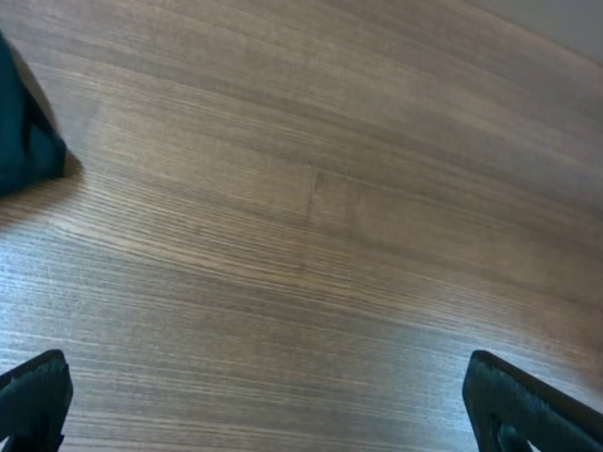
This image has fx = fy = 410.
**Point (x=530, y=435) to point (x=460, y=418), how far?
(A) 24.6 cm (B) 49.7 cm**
A

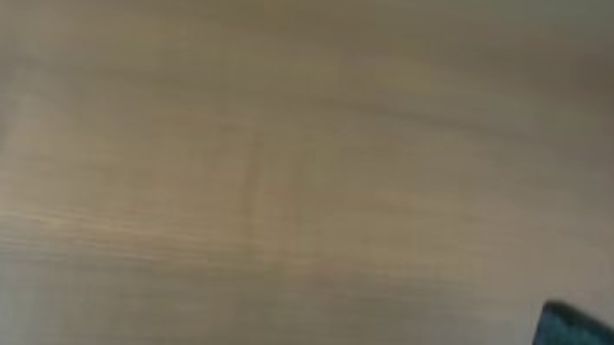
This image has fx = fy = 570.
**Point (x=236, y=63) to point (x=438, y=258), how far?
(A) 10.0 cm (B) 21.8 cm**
B

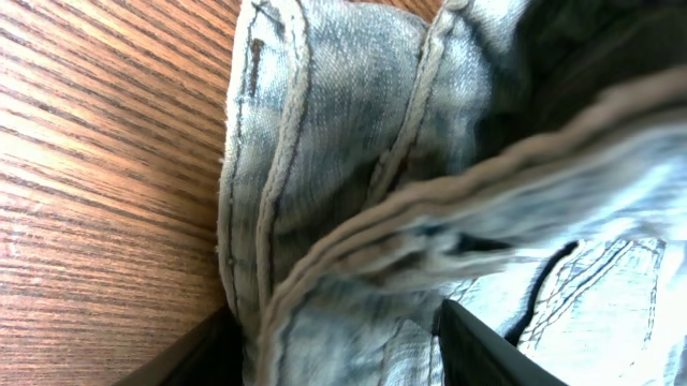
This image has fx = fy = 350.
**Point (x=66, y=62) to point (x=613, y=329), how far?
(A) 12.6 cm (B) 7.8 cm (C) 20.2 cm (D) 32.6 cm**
C

